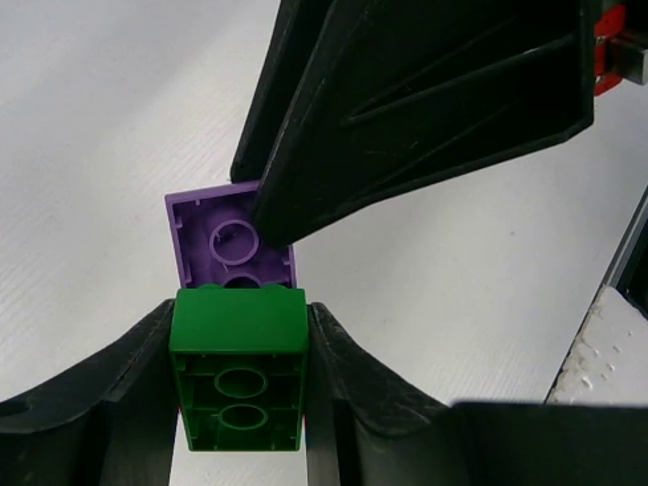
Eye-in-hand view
The green brick at (240, 339) from the purple brick at (219, 249), distance?
28 millimetres.
Does the green brick at (240, 339) have a width larger than 42 millimetres?
No.
Work out how far the purple brick at (219, 249) is from the camera's viewpoint.
133 millimetres.
